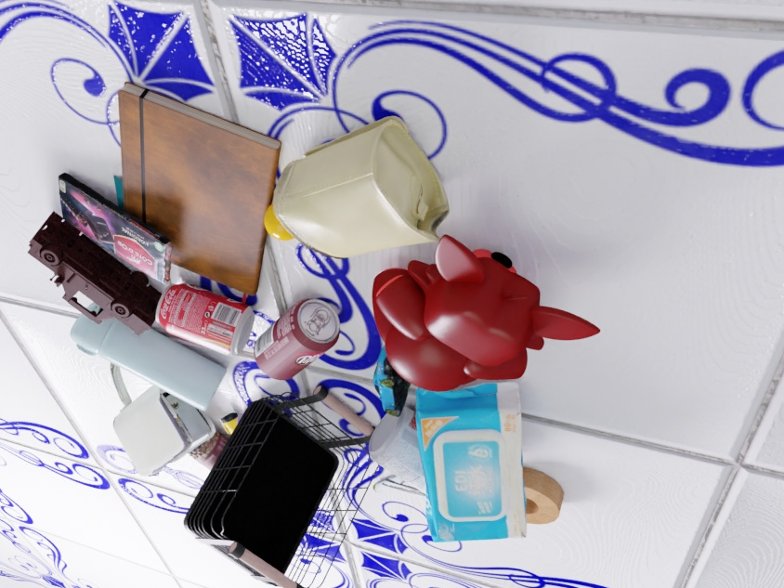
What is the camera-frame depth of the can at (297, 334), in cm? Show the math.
Edge pixels: (260, 370), (336, 307)
True span across the view ≈ 11.2 cm
Span in the image = √((336 − 260)² + (370 − 307)²) = 99 px
Focal length ≈ 850 px
Distance = focal length × true span ÷ span in the image = 850 × 11.2 ÷ 99 = 96.2 cm
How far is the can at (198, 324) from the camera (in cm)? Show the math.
Edge pixels: (159, 302), (250, 334)
True span across the view ≈ 11.4 cm
Span in the image = √((250 − 159)² + (334 − 302)²) = 96 px
Distance = focal length × true span ÷ span in the image = 850 × 11.4 ÷ 96 = 100.9 cm
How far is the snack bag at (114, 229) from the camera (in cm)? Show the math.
Edge pixels: (58, 192), (170, 267)
True span across the view ≈ 15.1 cm
Span in the image = √((170 − 58)² + (267 − 192)²) = 135 px
Distance = focal length × true span ÷ span in the image = 850 × 15.1 ÷ 135 = 95.1 cm
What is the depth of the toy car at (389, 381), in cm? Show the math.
Edge pixels: (380, 353), (402, 411)
True span across the view ≈ 7.2 cm
Span in the image = √((402 − 380)² + (411 − 353)²) = 62 px
Distance = focal length × true span ÷ span in the image = 850 × 7.2 ÷ 62 = 98.7 cm
